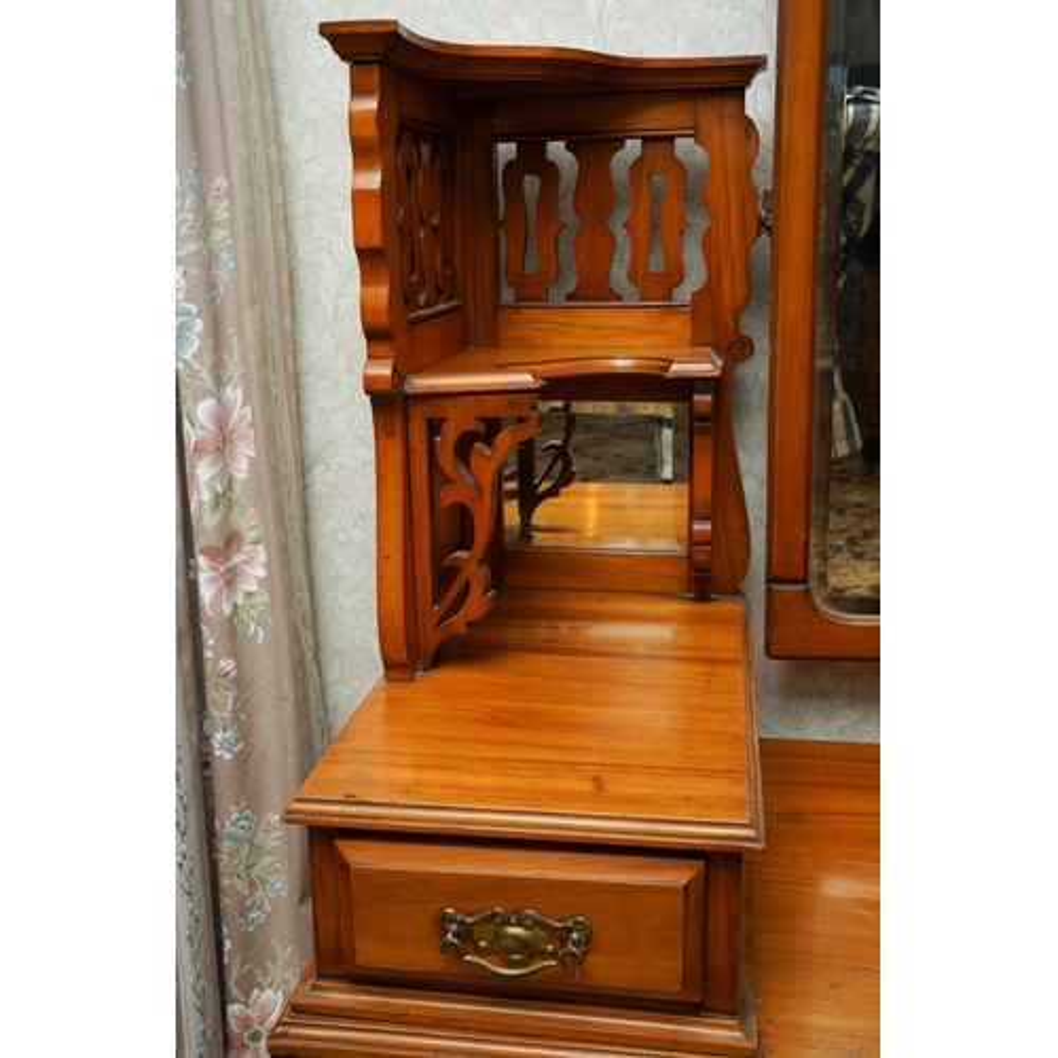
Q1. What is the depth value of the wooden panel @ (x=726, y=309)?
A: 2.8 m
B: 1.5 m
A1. B

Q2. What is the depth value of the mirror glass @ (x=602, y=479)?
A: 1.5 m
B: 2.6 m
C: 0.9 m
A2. A

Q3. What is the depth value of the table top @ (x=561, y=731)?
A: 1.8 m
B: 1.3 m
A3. B

